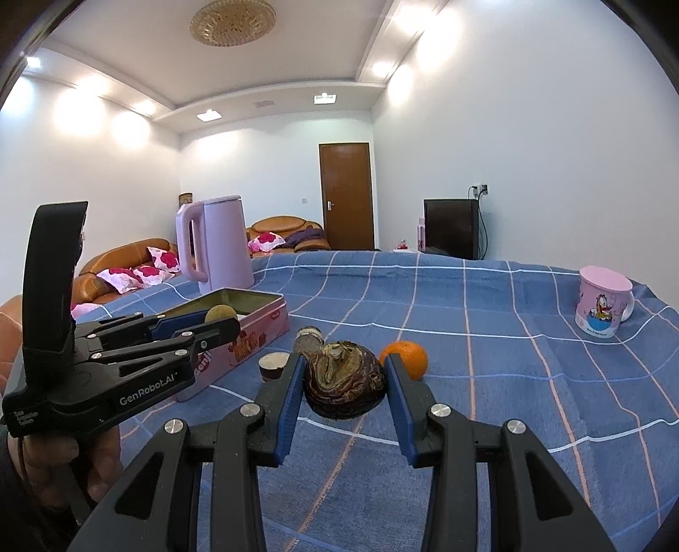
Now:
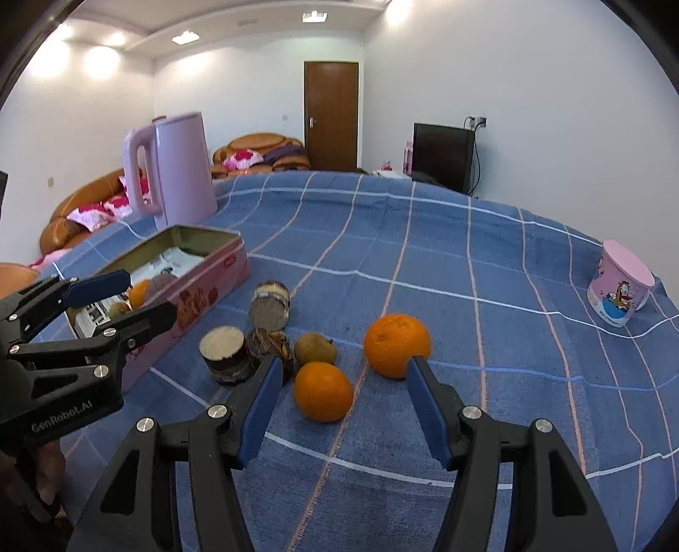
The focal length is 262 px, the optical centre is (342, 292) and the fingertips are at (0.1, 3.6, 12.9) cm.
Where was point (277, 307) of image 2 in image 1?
[315, 342]
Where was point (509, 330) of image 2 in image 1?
[496, 350]
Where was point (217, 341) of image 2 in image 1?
[272, 360]
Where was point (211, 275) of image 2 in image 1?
[262, 323]
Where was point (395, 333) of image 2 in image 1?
[399, 349]
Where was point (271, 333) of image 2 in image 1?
[312, 354]
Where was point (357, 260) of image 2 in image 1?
[374, 316]
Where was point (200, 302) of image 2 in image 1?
[252, 342]
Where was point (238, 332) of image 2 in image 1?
[287, 354]
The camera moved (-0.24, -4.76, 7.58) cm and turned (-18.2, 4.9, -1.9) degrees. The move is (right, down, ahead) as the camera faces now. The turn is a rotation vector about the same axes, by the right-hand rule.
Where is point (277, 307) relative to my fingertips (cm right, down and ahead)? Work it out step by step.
Same point in image 1: (315, 342)
Lens distortion: small
Corrected for the turn = (315, 342) rotated by (18.2, -4.9, 1.9) degrees = (292, 257)
Parallax in y = 257 - 307 = -50 px
Pixels from centre = 257 - 292 = -35 px
Depth = (focal length * move down - pixels from centre * move ahead) / parallax = (262 * (-4.76) - (-35) * 7.58) / (-50) = (-1247.12 - (-265.3)) / (-50) = -981.82 / (-50) = 19.6 cm
Right of the camera = (x - centre x) * depth / focal length = (277 - 342) * 19.6 / 262 = -4.9 cm
Down from the camera = (y - centre y) * depth / focal length = (307 - 292) * 19.6 / 262 = 1.1 cm
Offset = (right, down, depth) - fingertips = (-4.9, 1.1, 19.6) - (0.1, 3.6, 12.9) = (-5.0, -2.5, 6.7) cm
Between the fingers? no
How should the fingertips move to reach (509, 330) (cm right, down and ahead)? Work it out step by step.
Same point in image 1: (496, 350)
Lens distortion: too large to triangulate
Depth by eye ~ 20.6 cm
Right of the camera ~ 15.6 cm
Down from the camera ~ 3.5 cm
Offset = (right, down, depth) - fingertips = (15.6, 3.5, 20.6) - (0.1, 3.6, 12.9) = (15.5, -0.1, 7.7) cm
Between the fingers? no
